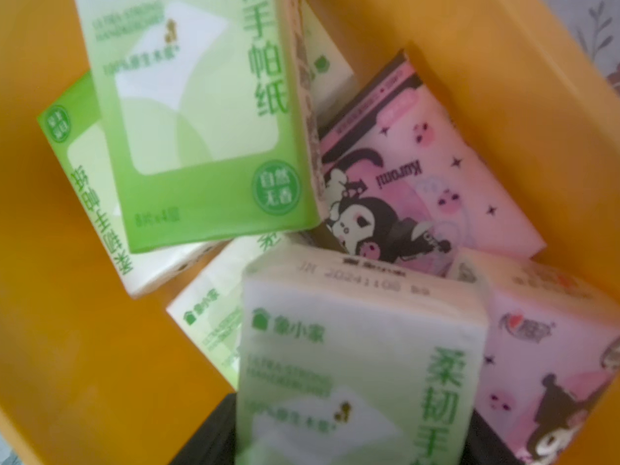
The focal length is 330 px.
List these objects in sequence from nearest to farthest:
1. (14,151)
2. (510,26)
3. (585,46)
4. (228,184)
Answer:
1. (510,26)
2. (228,184)
3. (585,46)
4. (14,151)

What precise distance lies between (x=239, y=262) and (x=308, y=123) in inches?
2.06

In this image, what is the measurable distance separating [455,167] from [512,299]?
0.04 m

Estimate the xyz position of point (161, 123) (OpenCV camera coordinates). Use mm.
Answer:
(-37, -26, 87)

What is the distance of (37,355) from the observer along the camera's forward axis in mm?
113

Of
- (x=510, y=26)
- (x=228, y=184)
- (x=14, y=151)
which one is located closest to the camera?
(x=510, y=26)

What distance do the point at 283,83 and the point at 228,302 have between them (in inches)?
2.84

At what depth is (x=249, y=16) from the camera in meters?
0.08

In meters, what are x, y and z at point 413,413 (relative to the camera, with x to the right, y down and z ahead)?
(0.021, 0.034, 0.066)

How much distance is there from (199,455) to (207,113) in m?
0.07

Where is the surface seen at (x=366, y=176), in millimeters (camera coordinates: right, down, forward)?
(18, -16, 103)

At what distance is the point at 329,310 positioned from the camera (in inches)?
2.61

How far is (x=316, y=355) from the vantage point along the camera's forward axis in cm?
6.8

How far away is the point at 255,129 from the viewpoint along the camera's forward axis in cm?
8.2

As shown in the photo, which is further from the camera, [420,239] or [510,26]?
[420,239]

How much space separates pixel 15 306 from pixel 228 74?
0.10 m

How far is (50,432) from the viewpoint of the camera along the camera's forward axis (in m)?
0.10

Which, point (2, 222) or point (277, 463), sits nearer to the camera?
point (277, 463)

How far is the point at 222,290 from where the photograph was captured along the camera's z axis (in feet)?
0.39

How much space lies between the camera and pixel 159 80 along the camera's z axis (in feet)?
0.28

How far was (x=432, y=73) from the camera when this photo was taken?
10.3 centimetres

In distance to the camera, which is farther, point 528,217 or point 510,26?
point 528,217

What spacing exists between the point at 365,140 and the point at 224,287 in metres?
0.07
